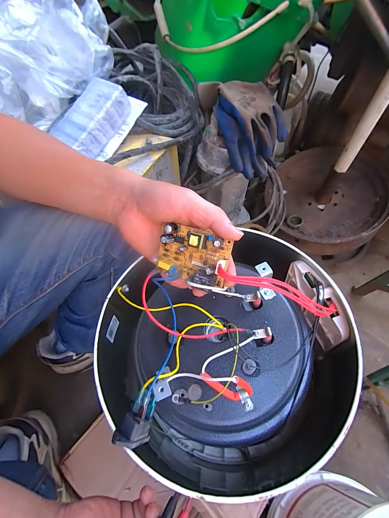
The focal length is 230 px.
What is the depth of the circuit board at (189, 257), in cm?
22.4
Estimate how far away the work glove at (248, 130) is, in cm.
45.6
